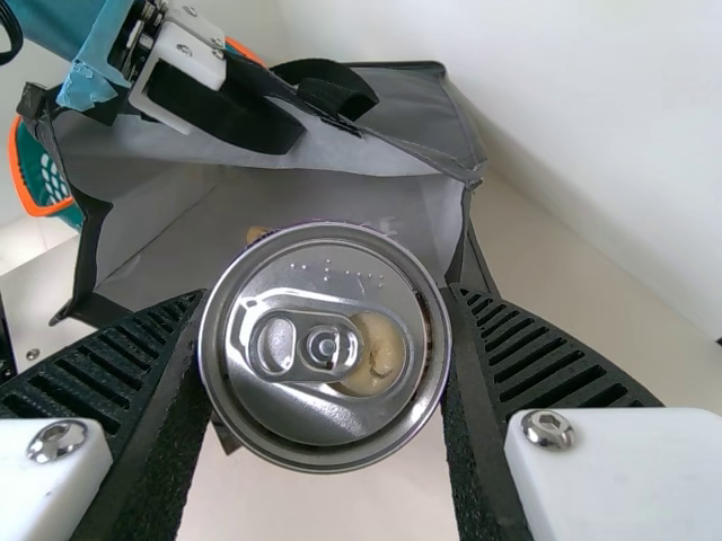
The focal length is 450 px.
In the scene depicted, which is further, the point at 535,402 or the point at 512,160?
the point at 512,160

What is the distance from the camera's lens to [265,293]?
0.328ft

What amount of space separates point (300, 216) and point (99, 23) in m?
0.351

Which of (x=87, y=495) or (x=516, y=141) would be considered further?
(x=516, y=141)

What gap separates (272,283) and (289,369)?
0.065ft

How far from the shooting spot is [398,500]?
37.8 cm

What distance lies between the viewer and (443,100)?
389 millimetres

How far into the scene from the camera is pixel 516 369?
86 mm

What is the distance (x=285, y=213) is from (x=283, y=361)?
0.452 meters

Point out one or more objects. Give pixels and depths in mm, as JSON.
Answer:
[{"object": "lid", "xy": [327, 327], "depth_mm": 95}]

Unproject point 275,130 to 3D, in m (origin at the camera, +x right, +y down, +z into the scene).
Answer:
(-0.051, -0.083, 0.264)

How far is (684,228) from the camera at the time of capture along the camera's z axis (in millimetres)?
379

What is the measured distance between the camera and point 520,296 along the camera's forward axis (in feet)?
1.529

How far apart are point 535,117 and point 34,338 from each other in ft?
1.995

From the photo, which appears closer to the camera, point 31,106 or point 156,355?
point 156,355

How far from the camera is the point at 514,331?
0.316 ft

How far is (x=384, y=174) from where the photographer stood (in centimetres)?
28.0

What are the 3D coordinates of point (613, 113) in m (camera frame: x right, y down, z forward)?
(0.214, -0.133, 0.373)
